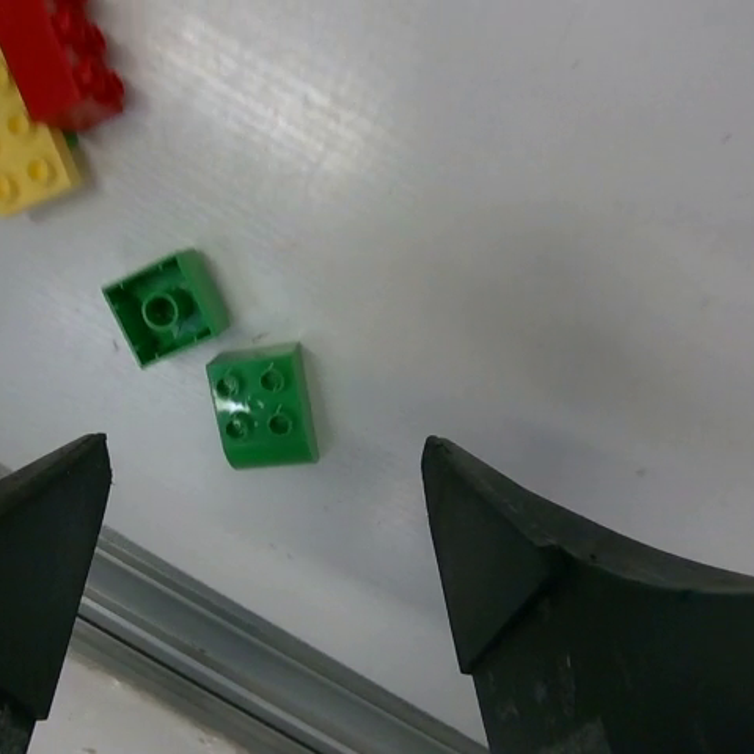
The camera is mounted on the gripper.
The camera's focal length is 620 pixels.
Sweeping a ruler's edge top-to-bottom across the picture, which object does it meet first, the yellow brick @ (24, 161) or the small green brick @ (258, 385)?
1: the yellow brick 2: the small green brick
1: the yellow brick
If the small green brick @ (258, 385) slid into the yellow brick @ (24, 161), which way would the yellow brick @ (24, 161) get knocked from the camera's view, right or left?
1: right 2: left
2: left
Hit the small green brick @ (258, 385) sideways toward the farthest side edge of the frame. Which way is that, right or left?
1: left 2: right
2: right
